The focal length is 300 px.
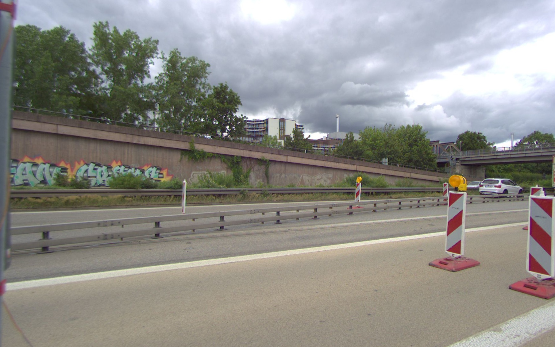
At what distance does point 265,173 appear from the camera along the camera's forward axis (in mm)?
31473

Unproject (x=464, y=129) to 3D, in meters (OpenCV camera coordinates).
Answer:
(49.36, -11.27, 79.38)

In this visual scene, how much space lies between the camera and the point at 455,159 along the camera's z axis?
6750 centimetres

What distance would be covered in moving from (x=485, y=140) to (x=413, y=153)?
33.9m

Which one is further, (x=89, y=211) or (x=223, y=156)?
(x=223, y=156)

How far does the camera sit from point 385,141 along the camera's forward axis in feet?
188

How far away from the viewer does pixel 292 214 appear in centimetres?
1042

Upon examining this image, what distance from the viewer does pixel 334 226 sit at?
8934 mm

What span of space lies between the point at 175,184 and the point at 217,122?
25.3 m

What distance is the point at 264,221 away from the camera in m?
9.81

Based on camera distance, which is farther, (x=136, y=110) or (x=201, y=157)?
(x=136, y=110)

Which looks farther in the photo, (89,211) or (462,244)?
(89,211)

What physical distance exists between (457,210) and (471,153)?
2808 inches

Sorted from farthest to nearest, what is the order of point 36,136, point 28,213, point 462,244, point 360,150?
point 360,150 > point 36,136 > point 28,213 > point 462,244

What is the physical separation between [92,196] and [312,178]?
24.4 meters

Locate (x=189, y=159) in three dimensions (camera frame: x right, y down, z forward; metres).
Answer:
(-8.09, -1.26, 27.69)

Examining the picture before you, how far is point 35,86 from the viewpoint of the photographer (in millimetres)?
33207

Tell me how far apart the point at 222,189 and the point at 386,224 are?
9.59m

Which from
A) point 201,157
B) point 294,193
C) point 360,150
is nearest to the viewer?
point 294,193

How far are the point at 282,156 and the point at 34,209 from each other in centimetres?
2267

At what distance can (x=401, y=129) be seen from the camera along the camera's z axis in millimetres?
65858

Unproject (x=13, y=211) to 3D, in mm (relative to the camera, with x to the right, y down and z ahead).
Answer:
(-9667, 1348, 11145)

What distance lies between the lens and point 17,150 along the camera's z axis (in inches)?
860
